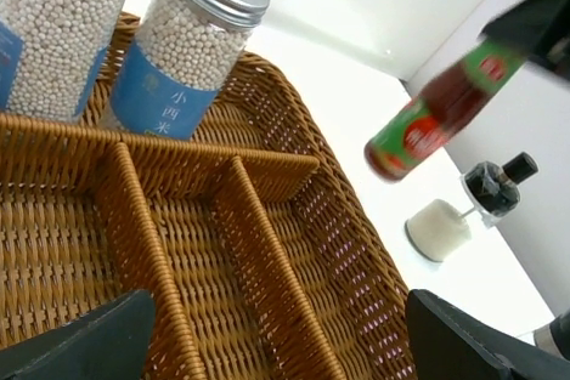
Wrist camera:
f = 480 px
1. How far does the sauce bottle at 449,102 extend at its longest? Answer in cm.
14.7
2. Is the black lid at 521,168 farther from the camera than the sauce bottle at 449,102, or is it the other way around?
black lid
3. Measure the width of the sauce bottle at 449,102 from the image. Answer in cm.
4.8
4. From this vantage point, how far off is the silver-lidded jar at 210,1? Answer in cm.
24.3
